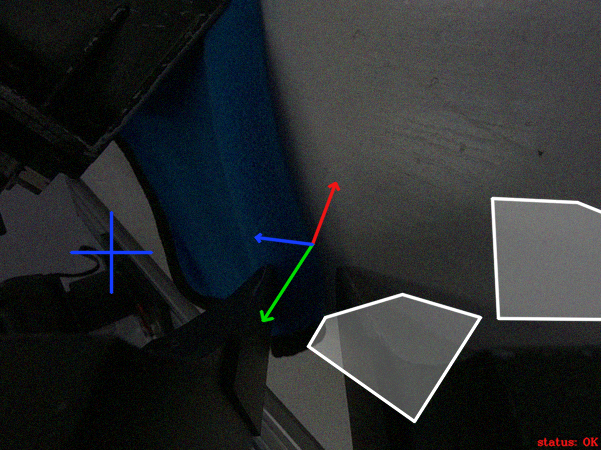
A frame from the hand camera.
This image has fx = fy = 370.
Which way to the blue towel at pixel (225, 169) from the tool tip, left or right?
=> left
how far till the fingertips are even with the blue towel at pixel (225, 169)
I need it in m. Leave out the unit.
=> 0.035
